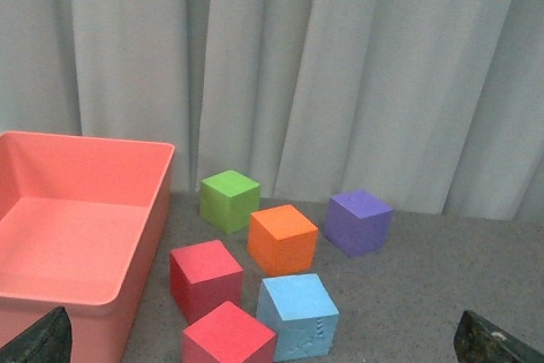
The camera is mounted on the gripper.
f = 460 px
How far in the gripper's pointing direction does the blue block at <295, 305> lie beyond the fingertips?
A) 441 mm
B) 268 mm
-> B
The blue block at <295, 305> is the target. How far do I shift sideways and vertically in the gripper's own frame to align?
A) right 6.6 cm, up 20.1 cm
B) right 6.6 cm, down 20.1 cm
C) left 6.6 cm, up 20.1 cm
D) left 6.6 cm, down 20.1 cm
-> B
